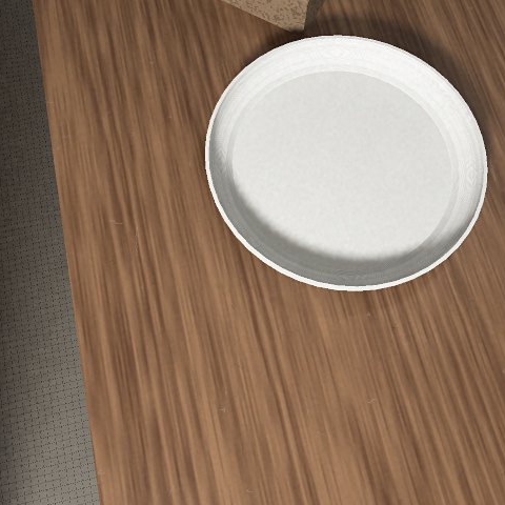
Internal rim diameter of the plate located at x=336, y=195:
197 millimeters
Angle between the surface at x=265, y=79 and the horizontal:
35 deg
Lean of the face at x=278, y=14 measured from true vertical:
0 deg
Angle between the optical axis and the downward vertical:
18 deg
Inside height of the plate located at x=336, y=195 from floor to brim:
18 millimeters
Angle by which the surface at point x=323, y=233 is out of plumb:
90 deg
